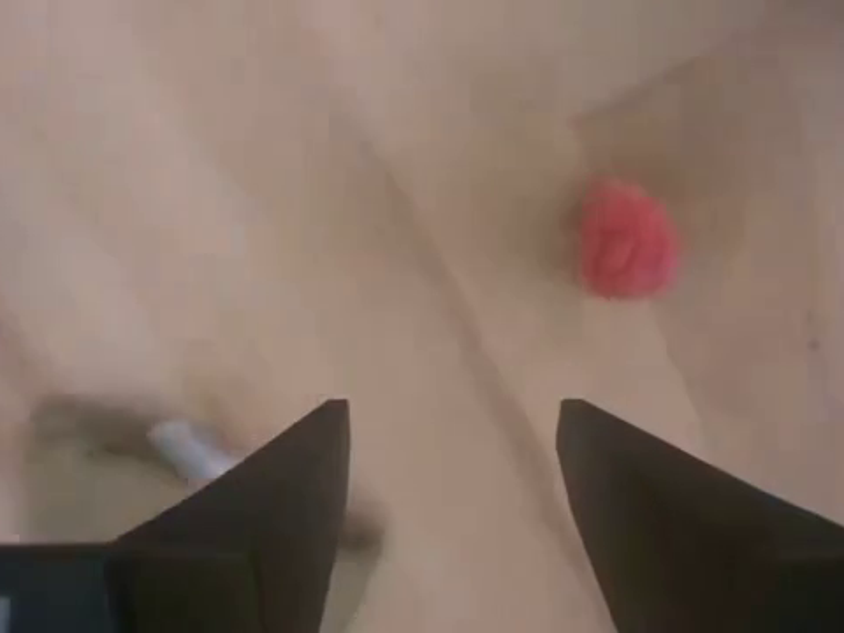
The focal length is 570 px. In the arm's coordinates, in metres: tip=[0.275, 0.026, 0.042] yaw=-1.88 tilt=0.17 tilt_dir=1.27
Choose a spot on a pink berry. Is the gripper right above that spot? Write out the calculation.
Pink berry: pixel (626, 238)
Going straight down, the gripper lands at: (480, 318)
Offset right in the picture ≈ 0.036 m
Offset up in the picture ≈ 0.024 m
Picture right, in the arm's axes = (cos(yaw), sin(yaw)) = (cos(-1.88), sin(-1.88)) = (-0.304, -0.953)
Picture up, in the arm's axes = (-sin(yaw), cos(yaw)) = (0.953, -0.304)
Move = offset right * picture right + offset up * picture up = 0.036 * (-0.304, -0.953) + 0.024 * (0.953, -0.304) = (0.012, -0.042) m
Goal = tip + move = (0.275, 0.026) + (0.012, -0.042) = (0.287, -0.016) m
Length of the move = sqrt(0.012^2 + (-0.042)^2) = 0.044 m
Lined up (within 0.02 m)? 0.044 >= 0.02, so no
